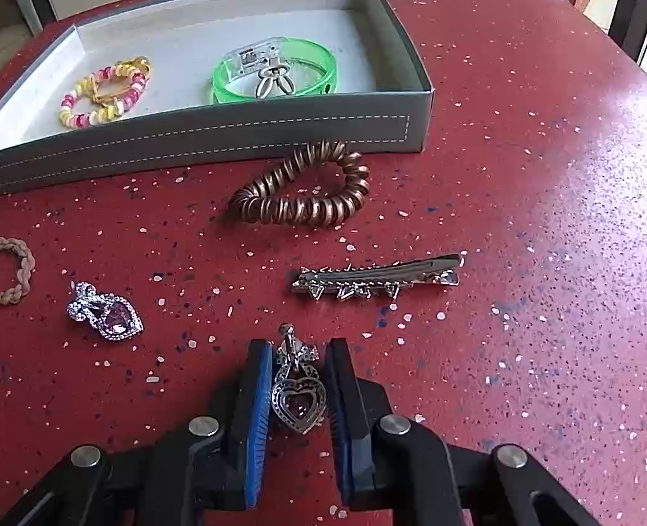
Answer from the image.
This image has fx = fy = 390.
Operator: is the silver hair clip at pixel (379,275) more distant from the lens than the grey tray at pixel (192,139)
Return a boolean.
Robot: false
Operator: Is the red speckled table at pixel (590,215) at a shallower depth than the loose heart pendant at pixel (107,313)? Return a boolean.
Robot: false
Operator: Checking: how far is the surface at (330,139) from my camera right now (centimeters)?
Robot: 18.1 centimeters
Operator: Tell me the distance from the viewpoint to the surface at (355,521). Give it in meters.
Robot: 0.104 meters
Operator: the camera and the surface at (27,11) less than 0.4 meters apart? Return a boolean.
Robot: false
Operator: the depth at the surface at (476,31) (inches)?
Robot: 11.0 inches
